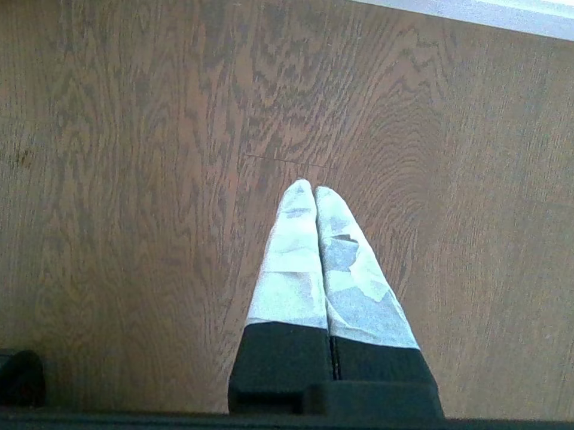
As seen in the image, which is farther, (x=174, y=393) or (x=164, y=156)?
(x=174, y=393)

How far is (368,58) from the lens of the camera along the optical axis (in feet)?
1.69

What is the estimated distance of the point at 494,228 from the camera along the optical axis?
57.4 centimetres

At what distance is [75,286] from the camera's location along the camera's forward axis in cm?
54.0

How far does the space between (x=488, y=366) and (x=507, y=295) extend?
0.398 ft

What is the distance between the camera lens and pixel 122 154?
0.52 meters

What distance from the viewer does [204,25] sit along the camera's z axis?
0.50 metres

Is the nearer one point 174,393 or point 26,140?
point 26,140

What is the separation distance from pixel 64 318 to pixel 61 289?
0.04 meters

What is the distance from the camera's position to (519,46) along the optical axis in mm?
523

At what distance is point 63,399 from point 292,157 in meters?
0.50

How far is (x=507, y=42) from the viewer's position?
521 mm

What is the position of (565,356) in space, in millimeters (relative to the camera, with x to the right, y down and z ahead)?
(447, 228, 621)

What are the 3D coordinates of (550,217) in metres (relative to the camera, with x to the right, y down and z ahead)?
(0.390, 0.004, 0.576)

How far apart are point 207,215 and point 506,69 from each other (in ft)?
1.50

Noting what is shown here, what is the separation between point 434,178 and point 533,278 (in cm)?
22.6

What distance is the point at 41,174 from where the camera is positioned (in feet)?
1.69

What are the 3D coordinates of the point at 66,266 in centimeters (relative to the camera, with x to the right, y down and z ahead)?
(-31.4, 7.3, 53.5)

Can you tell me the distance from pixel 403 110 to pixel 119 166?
0.40 metres

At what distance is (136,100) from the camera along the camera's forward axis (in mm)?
507

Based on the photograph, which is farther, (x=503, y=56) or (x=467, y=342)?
(x=467, y=342)
